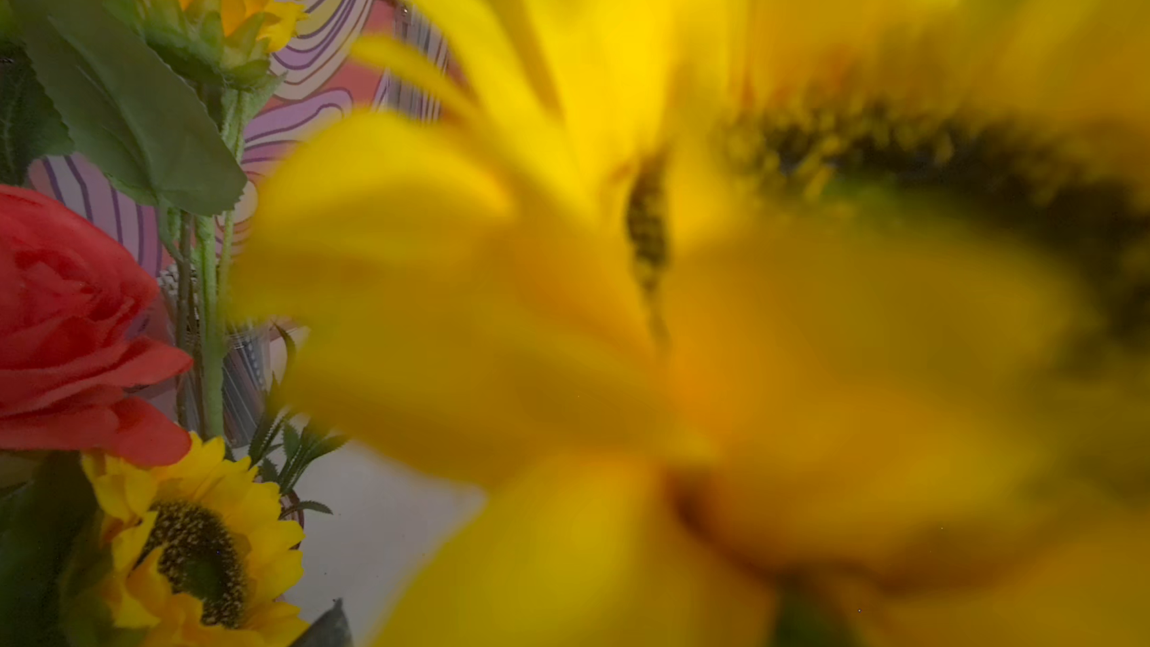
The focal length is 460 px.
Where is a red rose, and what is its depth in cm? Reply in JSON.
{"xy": [26, 315], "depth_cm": 10.9}
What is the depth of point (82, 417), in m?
0.118
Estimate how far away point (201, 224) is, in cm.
21.5
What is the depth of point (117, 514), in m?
0.122
